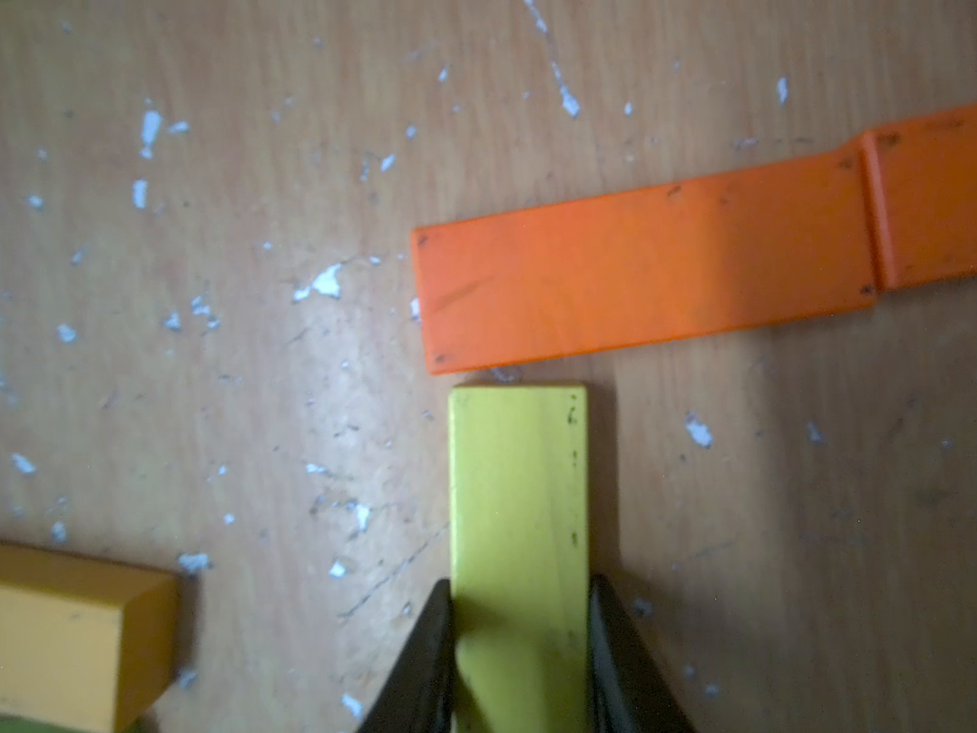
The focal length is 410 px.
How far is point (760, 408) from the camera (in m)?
0.09
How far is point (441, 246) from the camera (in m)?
0.09
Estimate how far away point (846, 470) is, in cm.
9.1
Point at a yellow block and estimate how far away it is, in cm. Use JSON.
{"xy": [519, 428], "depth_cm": 8.5}
